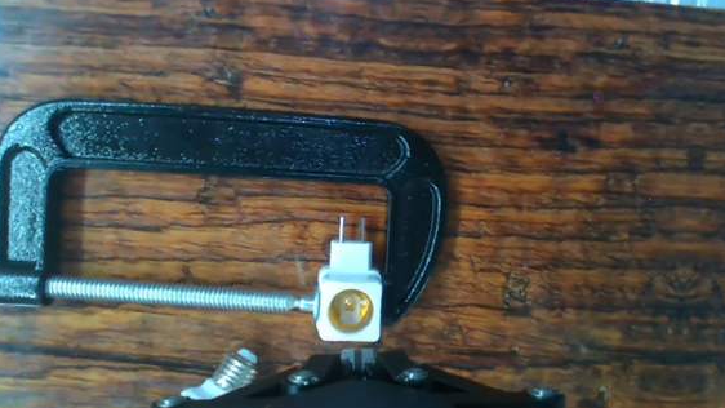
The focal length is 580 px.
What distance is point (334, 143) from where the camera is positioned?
1.284 ft

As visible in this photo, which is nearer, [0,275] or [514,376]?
[0,275]

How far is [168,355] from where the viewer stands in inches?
16.05

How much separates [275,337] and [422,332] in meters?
0.104

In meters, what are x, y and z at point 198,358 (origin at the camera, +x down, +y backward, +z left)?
(0.107, -0.409, 0.114)

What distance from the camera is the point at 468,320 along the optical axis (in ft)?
1.377

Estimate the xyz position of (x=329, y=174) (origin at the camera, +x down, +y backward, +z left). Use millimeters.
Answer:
(-20, -392, 22)

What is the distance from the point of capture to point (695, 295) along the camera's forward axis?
1.409 feet

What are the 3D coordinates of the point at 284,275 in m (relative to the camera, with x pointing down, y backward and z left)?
(0.050, -0.409, 0.055)

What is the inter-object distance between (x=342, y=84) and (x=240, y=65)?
0.070 metres

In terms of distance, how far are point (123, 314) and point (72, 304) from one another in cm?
3.4

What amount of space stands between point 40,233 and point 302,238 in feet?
0.548

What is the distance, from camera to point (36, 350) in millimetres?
402

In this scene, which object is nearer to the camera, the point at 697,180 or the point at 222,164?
the point at 222,164

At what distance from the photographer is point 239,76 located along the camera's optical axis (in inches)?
15.62

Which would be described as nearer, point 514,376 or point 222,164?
point 222,164

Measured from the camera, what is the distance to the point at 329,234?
0.409 m

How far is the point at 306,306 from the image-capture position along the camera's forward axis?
39.2 centimetres

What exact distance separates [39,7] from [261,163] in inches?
6.93

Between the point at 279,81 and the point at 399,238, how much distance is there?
13.4 centimetres

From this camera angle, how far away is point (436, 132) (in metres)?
0.407
